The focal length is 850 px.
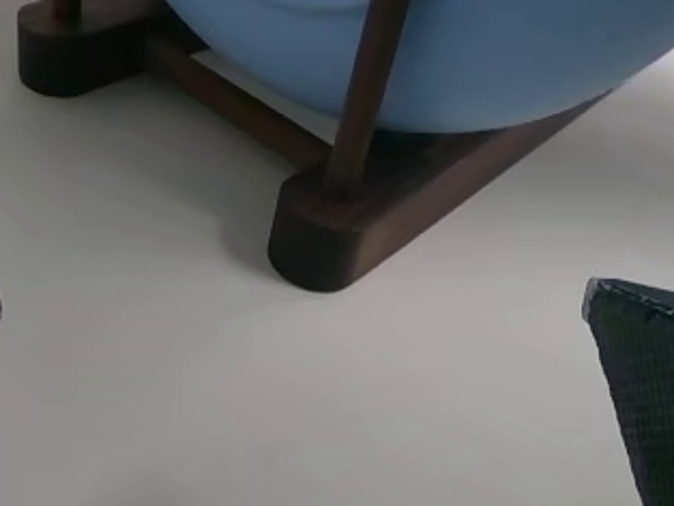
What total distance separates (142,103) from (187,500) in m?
0.140

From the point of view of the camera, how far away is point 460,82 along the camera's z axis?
0.196 m

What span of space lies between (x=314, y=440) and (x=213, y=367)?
0.088ft

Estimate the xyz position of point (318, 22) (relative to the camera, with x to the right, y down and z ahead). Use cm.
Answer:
(-0.5, -5.5, 20.2)

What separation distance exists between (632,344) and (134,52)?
7.73 inches

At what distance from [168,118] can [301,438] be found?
4.66 inches

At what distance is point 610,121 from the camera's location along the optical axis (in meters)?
0.307

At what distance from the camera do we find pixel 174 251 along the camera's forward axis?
204 mm

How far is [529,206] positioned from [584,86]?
2.48 inches

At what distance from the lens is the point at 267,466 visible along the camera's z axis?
0.160m

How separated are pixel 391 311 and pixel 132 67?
0.381ft

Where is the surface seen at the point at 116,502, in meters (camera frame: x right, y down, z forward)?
(-0.038, 0.043, 0.143)

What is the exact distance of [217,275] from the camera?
202 mm

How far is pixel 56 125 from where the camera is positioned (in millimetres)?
232

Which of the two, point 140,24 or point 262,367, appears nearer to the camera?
point 262,367

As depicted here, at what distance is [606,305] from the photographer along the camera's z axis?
10.4 cm

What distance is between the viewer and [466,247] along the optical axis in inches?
9.18

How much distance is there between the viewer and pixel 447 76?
0.640 ft

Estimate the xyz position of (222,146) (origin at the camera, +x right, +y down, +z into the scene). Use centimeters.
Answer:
(-3.3, -3.1, 24.3)
